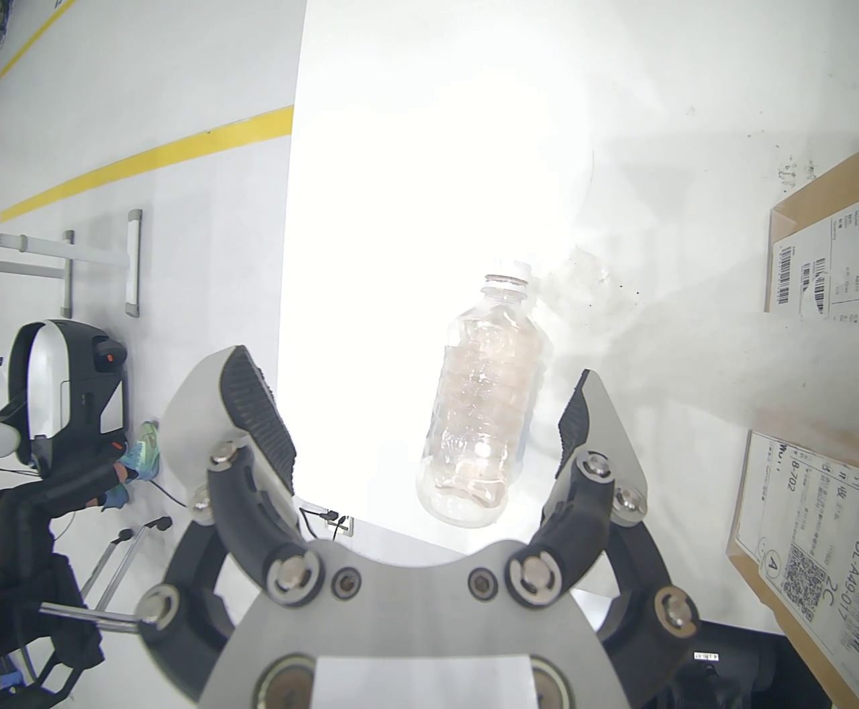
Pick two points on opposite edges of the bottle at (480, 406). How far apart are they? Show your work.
Physical span ~ 18.2 cm
Edges: (455, 525), (512, 262)
Apparent span = sqrt((512 - 455)**2 + (525 - 262)**2) = 269 px
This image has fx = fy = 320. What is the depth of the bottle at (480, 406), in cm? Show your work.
Distance from the camera = focal length * physical span / apparent span = 320 * 18.2 / 269 = 21.7 cm
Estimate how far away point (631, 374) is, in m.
0.22
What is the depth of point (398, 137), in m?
0.28
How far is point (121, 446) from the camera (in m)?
1.40
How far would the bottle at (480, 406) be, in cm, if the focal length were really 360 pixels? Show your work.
Distance from the camera = focal length * physical span / apparent span = 360 * 18.2 / 269 = 24.4 cm
